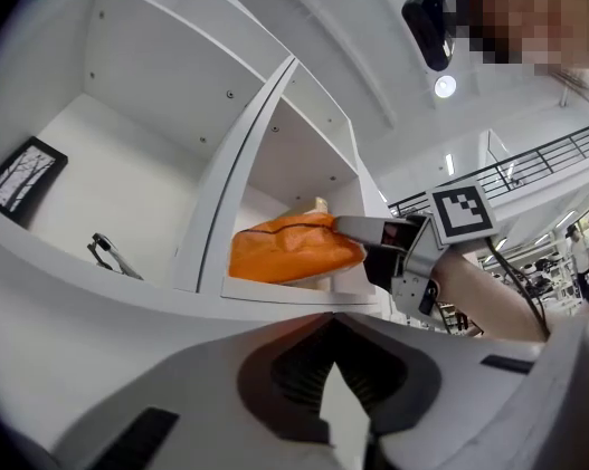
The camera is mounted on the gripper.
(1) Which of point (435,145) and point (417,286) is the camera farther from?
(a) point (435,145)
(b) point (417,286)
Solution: (a)
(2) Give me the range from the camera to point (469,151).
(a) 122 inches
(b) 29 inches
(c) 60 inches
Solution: (a)
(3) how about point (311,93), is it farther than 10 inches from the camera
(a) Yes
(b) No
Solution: (a)
